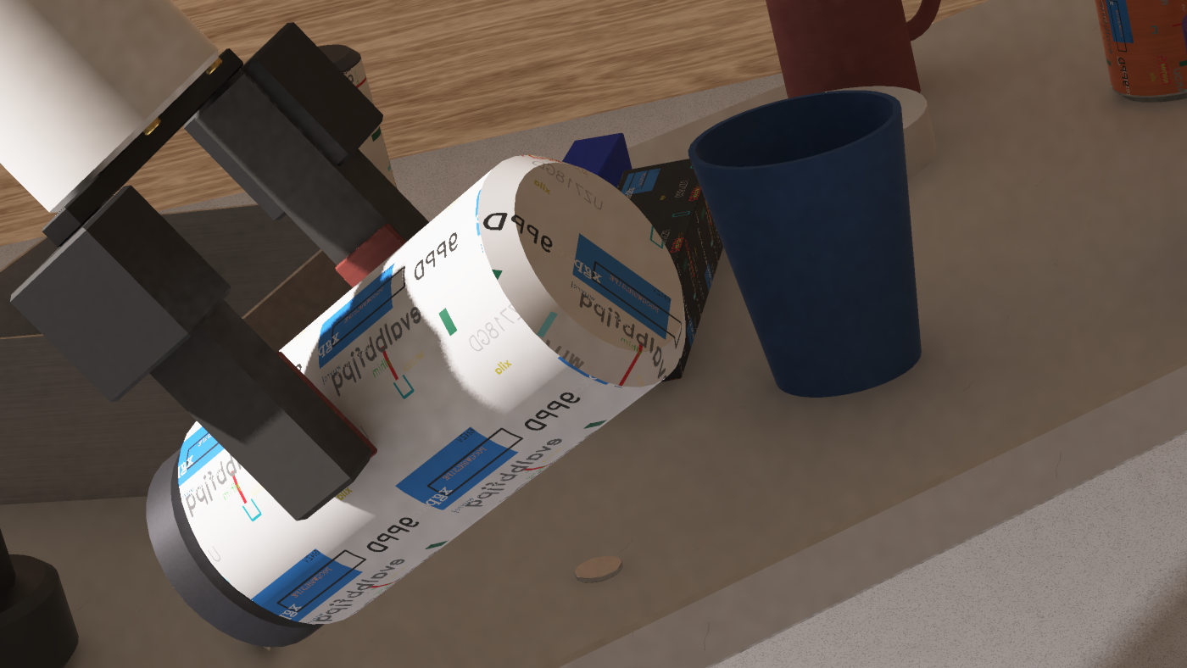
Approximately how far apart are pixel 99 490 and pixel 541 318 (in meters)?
0.710

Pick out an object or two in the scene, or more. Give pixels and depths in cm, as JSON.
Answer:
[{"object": "cup", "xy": [818, 236], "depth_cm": 129.9}, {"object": "coin", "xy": [599, 569], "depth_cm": 122.5}]

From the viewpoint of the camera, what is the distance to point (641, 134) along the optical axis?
4308mm

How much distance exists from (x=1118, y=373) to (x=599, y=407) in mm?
560

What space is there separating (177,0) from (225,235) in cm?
294.2

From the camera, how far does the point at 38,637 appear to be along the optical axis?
49.04 inches

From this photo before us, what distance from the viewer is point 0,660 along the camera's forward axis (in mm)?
1236

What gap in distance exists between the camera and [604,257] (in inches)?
30.30

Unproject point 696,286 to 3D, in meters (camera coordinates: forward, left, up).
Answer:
(1.456, -0.046, 0.021)

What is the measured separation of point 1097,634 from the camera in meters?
2.687

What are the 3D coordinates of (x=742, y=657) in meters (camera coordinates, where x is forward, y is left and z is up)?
(2.804, -0.128, -0.278)

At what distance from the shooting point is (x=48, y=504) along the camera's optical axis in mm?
1434

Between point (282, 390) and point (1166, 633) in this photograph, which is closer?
point (282, 390)

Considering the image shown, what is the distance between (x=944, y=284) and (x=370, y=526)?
66.6 centimetres

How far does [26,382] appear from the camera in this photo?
4.638ft

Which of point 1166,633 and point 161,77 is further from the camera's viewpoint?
point 1166,633

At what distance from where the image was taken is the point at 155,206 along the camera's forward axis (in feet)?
14.809

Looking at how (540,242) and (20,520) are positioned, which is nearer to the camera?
(540,242)
